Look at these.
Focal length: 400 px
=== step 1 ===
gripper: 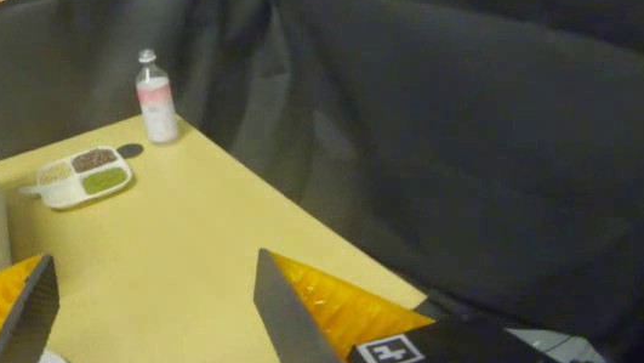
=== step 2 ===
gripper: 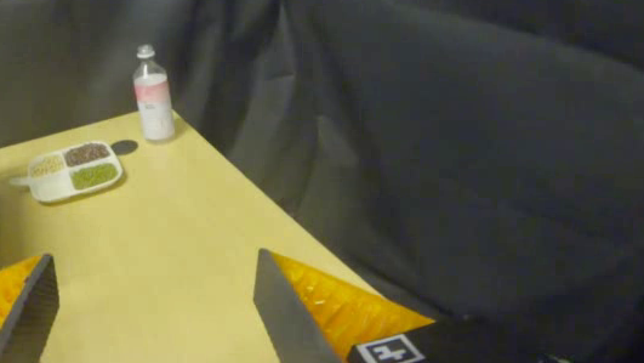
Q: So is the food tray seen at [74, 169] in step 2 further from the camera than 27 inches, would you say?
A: no
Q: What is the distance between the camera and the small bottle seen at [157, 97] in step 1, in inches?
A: 24.0 inches
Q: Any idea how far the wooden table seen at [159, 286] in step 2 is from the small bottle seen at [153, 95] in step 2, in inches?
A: 14.6 inches
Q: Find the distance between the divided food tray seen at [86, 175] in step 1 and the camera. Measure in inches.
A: 22.3 inches
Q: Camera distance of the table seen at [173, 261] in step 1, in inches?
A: 18.3 inches
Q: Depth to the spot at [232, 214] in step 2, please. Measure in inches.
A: 20.7 inches
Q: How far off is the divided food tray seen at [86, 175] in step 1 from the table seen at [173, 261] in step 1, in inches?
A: 10.4 inches
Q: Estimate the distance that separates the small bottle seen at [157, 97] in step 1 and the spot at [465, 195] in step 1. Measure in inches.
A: 26.3 inches
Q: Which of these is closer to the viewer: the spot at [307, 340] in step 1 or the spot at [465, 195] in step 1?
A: the spot at [307, 340] in step 1
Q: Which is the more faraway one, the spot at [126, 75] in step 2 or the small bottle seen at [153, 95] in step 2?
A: the spot at [126, 75] in step 2
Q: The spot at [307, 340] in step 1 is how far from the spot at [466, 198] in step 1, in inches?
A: 30.4 inches
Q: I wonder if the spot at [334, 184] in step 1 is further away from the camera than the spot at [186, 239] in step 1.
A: yes
